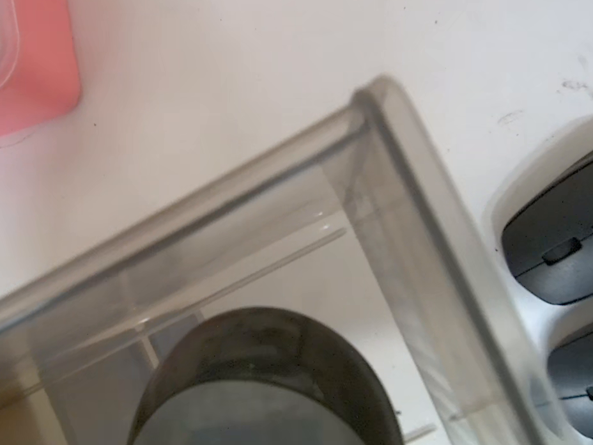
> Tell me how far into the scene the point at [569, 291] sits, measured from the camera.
about 24.2 cm
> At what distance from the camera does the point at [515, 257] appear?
about 24.8 cm
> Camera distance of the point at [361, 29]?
about 28.5 cm
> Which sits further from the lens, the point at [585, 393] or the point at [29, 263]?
the point at [29, 263]
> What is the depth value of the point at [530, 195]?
about 26.4 cm
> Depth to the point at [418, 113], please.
about 27.4 cm
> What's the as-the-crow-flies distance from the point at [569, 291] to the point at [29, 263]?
about 34.2 cm
